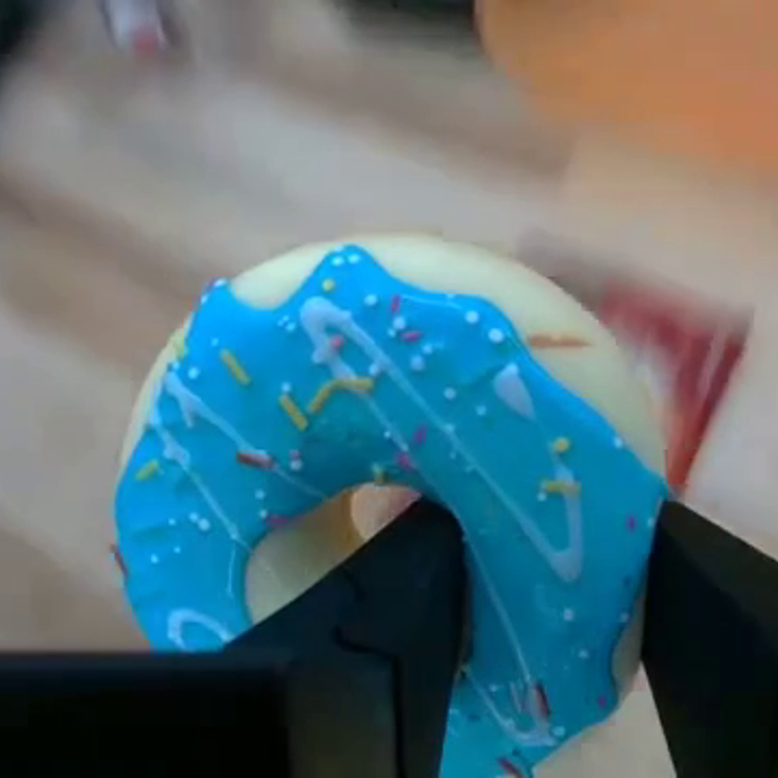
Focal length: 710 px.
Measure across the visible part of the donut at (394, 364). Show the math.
Real span: about 7.0 cm
Edge pixels: (150, 375), (639, 587)
Span in pixels = sqrt((639 - 150)^2 + (587 - 375)^2) = 533 px
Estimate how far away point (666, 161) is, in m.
0.328
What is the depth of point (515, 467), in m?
0.085
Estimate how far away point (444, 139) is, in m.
0.357
